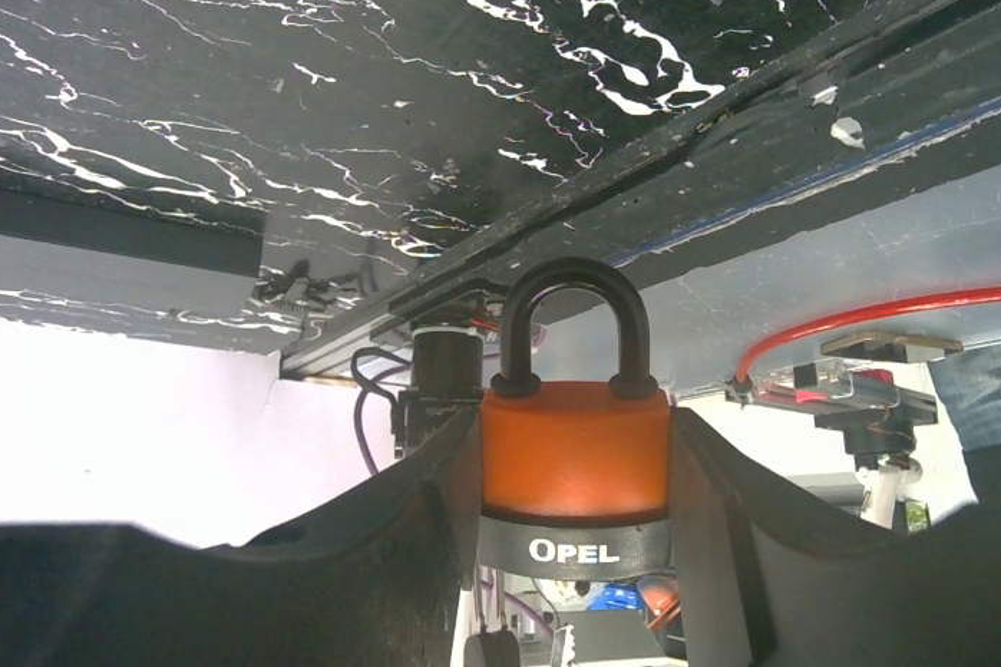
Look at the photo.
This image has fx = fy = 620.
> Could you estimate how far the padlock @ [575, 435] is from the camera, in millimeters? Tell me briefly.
The padlock @ [575, 435] lies at roughly 132 millimeters from the camera.
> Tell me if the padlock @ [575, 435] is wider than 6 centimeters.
no
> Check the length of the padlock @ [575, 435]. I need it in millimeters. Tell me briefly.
At full length, the padlock @ [575, 435] measures close to 70 millimeters.
